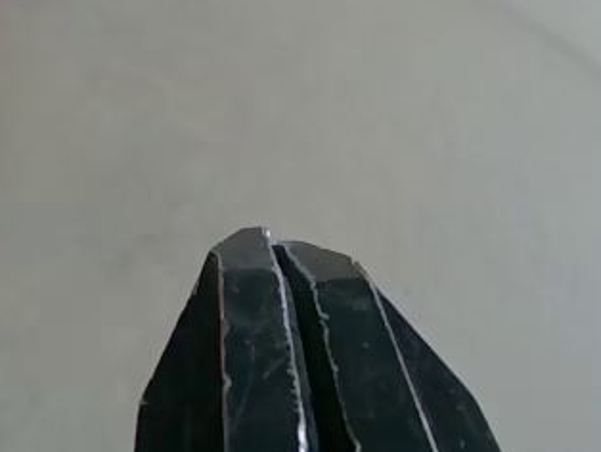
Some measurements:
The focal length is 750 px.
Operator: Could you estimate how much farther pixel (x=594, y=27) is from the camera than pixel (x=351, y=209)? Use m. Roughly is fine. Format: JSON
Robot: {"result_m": 0.05}
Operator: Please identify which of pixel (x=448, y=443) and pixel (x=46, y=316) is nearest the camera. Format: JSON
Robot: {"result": "pixel (x=448, y=443)"}
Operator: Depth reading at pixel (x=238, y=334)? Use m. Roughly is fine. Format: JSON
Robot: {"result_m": 0.07}
